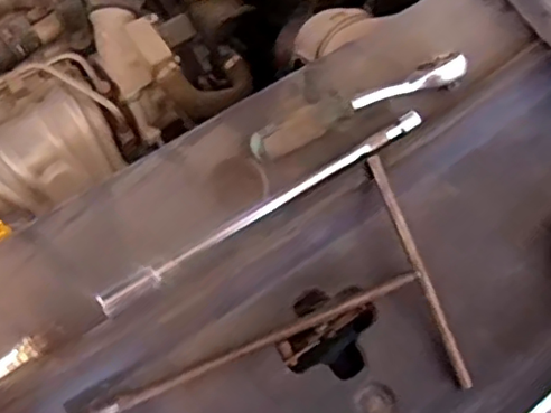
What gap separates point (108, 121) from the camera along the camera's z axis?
0.715 m

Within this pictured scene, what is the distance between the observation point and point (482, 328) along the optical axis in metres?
0.576

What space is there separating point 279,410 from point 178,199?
18.0cm

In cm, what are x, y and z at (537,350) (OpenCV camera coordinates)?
(22.2, 12.3, 58.7)

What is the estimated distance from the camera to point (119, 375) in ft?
1.597

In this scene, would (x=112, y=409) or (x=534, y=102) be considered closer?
(x=112, y=409)

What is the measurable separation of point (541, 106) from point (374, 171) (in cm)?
18.6

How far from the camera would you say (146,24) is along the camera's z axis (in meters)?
0.701

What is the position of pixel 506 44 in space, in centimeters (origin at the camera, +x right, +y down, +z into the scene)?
(21.5, -15.1, 64.4)

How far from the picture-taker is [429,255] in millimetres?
577

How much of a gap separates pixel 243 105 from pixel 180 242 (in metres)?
0.123

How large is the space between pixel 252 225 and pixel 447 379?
201 mm

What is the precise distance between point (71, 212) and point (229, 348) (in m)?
0.162

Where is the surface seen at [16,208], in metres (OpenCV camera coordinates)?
(-0.267, 0.002, 0.675)

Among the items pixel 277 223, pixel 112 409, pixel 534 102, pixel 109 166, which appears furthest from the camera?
pixel 109 166

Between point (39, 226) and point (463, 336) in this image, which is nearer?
point (39, 226)

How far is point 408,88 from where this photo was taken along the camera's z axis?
1.864 feet

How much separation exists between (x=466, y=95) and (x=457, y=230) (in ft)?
0.397

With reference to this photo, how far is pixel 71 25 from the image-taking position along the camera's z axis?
2.380ft

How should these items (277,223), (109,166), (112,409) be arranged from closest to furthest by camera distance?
(112,409)
(277,223)
(109,166)

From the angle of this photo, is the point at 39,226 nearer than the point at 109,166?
Yes

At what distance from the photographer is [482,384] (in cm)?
56.4

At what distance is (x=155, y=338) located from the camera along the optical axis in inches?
19.35
